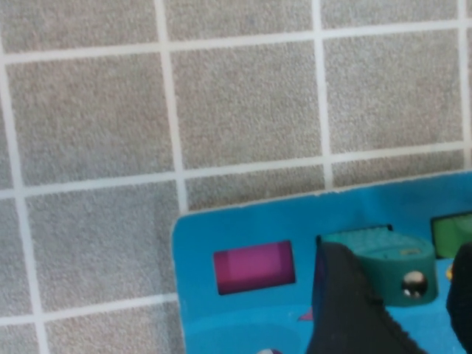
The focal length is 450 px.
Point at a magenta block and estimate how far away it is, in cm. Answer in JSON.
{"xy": [252, 266], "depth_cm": 14.4}
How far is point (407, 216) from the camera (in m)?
0.15
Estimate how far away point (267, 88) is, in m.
0.15
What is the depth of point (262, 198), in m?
0.15
